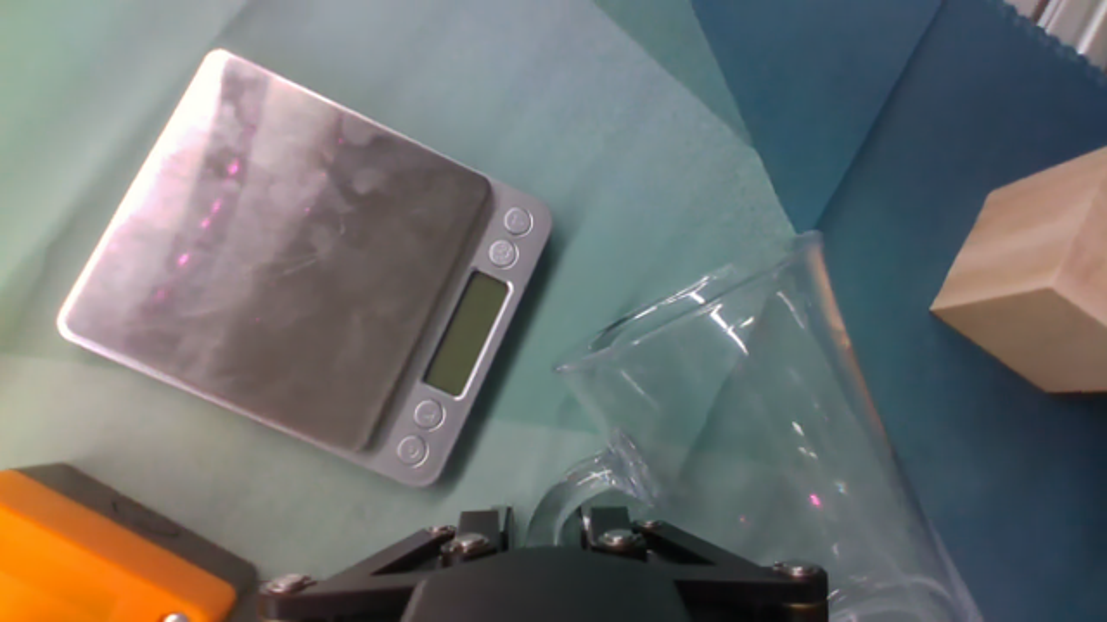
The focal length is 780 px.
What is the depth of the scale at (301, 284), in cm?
24.3
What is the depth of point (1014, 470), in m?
0.301
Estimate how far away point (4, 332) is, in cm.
24.5
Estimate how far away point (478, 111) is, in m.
0.283
